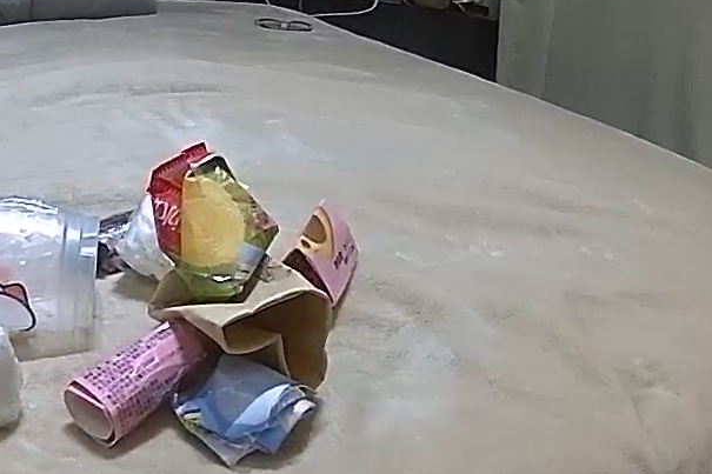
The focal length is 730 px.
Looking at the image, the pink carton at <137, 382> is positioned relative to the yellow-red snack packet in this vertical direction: down.
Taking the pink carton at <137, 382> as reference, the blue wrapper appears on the right side in the photo.
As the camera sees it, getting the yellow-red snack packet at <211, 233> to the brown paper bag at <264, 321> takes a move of 2.4 cm to the right, 4.0 cm down and 0.9 cm back.
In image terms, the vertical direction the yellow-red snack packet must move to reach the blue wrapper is down.
